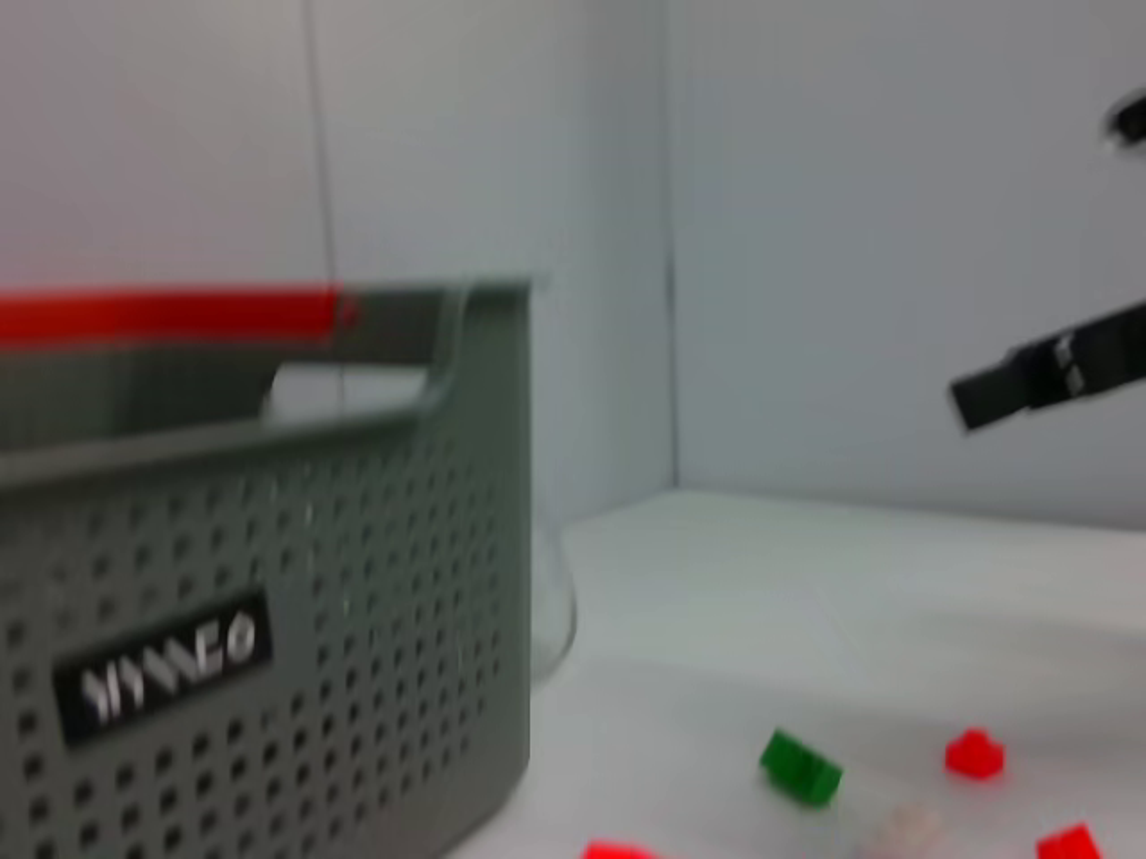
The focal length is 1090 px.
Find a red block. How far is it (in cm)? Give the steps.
Position in the image: (976, 756)
Edge pixels: (975, 729), (975, 777)
Apparent span = 777 - 729 = 48 px
Real span: about 1.8 cm
Distance = focal length * real span / apparent span = 1090 * 1.8 / 48 = 40.9 cm
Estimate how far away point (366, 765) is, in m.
0.32
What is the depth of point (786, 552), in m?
0.75
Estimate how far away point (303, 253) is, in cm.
62.5
